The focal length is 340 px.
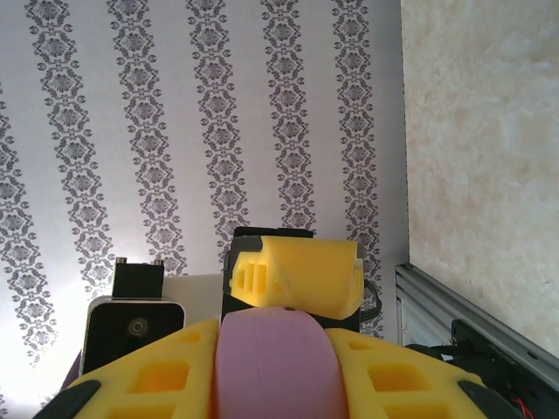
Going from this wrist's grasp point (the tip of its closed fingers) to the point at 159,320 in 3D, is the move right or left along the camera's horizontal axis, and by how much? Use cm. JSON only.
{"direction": "left", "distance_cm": 5.6}

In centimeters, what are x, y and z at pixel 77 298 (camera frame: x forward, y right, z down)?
(68.9, -40.9, 17.3)

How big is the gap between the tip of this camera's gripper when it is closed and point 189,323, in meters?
0.094

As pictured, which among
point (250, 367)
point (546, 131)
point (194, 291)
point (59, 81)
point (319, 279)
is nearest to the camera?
point (250, 367)

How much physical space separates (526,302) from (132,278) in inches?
16.64

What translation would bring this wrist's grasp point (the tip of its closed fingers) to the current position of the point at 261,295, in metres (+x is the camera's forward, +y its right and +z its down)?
(0.029, -0.007, -0.006)

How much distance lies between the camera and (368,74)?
2.211ft

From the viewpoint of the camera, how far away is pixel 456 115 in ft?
1.562

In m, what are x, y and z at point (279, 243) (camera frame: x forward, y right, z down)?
(0.121, 0.000, 0.011)

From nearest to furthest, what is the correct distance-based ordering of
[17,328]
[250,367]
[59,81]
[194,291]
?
[250,367], [194,291], [59,81], [17,328]

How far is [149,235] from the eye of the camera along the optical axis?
68.0cm

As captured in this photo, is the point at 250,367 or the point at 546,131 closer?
the point at 250,367

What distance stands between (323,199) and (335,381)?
0.648 meters

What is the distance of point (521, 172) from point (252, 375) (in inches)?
16.44

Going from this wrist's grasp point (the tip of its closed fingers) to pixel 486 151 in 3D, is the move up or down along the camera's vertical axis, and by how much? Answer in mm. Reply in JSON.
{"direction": "up", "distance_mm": 112}

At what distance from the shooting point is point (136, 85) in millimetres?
631

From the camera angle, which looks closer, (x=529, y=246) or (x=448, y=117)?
(x=529, y=246)

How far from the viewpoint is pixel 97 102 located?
629 mm

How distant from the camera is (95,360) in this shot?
144mm

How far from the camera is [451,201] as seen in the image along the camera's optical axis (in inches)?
20.22

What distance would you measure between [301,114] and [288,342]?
2.103 feet

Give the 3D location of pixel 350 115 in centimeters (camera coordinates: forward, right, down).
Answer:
(68.4, 14.2, -19.5)

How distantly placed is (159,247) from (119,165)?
0.578 feet

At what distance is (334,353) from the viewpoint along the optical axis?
73mm

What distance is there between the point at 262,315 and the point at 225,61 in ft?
2.119

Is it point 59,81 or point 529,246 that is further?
point 59,81

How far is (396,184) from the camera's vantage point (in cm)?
71.5
